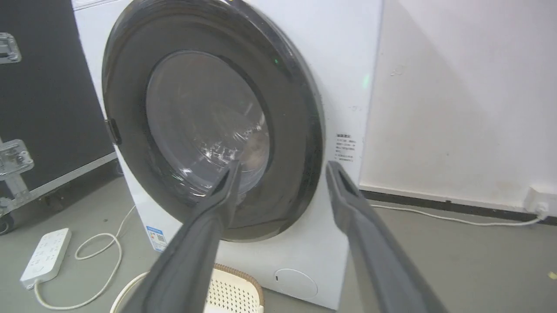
Q1. Of the door located at (300, 131) and the point at (439, 168), which has the smaller depth? Reply in plain English.
A1. The door located at (300, 131) is nearer the lens.

Q2. depth from camera for the machine located at (343, 65)
Roughly is fine. Reply in plain English.
A2. It's roughly 0.30 m from the lens.

Q3. Quick one: depth of the point at (92, 210)? Roughly is fine. Reply in plain English.
A3. Around 0.98 m.

Q4. Where along the depth axis is the point at (106, 28), counting from the camera? Roughly is fine. Reply in plain English.
A4. Maybe 0.41 m.

